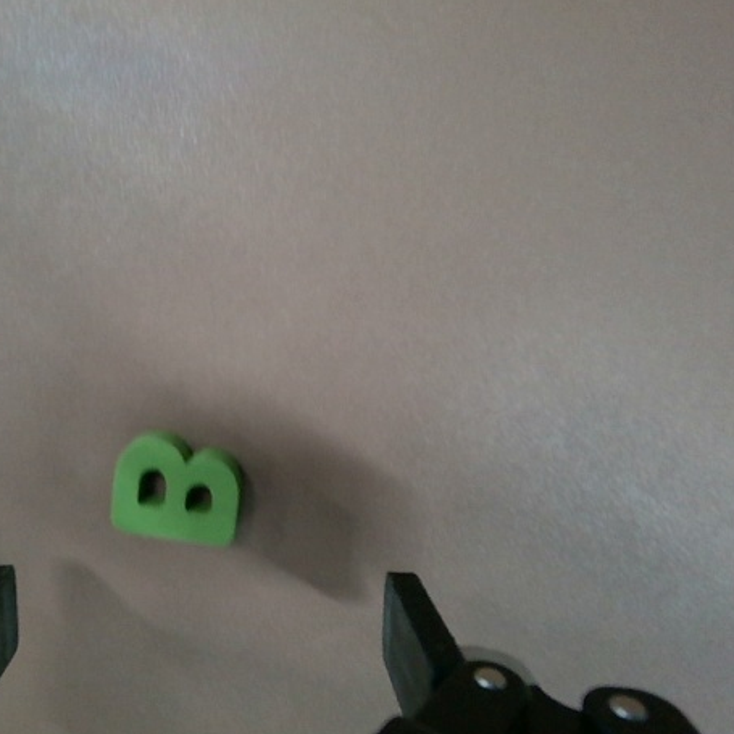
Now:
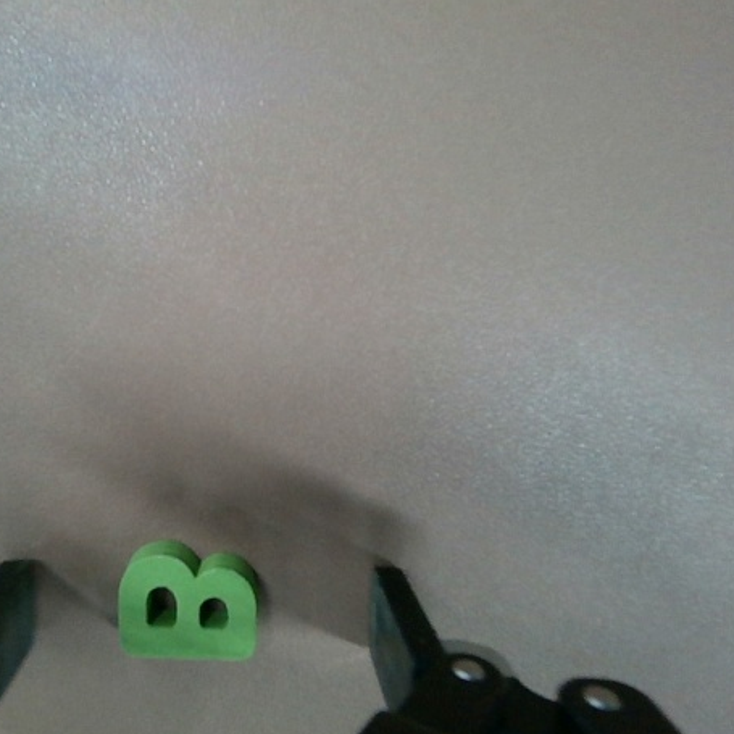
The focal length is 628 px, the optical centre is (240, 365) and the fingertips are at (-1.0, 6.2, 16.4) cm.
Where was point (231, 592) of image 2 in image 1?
[218, 481]
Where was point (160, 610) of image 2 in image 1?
[150, 491]
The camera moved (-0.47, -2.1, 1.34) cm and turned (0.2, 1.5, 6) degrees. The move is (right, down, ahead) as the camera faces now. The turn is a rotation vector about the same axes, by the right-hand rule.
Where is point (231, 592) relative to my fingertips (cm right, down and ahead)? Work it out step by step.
In image 1: (218, 481)
Lens distortion: small
Without the rotation = (218, 481) rotated by (-0.2, -1.5, -6) degrees = (214, 486)
Parallax in y = 486 − 592 = -106 px
Pixels from centre = 486 − 365 = 121 px
Depth = (focal length × move down − pixels from centre × move ahead) ÷ parallax = (628 × (-2.1) − 121 × 1.34) ÷ (-106) = (-1318.8 − 162.14) ÷ (-106) = -1480.94 ÷ (-106) = 14.0 cm
Right of the camera = (x − centre x) × depth ÷ focal length = (231 − 240) × 14.0 ÷ 628 = -0.2 cm
Down from the camera = (y − centre y) × depth ÷ focal length = (592 − 365) × 14.0 ÷ 628 = 5.1 cm
Offset = (right, down, depth) − fingertips = (-0.2, 5.1, 14.0) − (-1.0, 6.2, 16.4) = (0.8, -1.1, -2.4) cm
Would the fingertips close on that exact spot? maybe
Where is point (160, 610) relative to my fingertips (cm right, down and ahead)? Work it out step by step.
In image 1: (150, 491)
Lens distortion: small
Without the rotation = (150, 491) rotated by (-0.2, -1.5, -6) degrees = (147, 503)
Parallax in y = 503 − 610 = -107 px
Pixels from centre = 503 − 365 = 138 px
Depth = (focal length × move down − pixels from centre × move ahead) ÷ parallax = (628 × (-2.1) − 138 × 1.34) ÷ (-107) = (-1318.8 − 184.92) ÷ (-107) = -1503.72 ÷ (-107) = 14.1 cm
Right of the camera = (x − centre x) × depth ÷ focal length = (160 − 240) × 14.1 ÷ 628 = -1.8 cm
Down from the camera = (y − centre y) × depth ÷ focal length = (610 − 365) × 14.1 ÷ 628 = 5.5 cm
Offset = (right, down, depth) − fingertips = (-1.8, 5.5, 14.1) − (-1.0, 6.2, 16.4) = (-0.8, -0.7, -2.3) cm
Would the fingertips close on that exact spot? yes
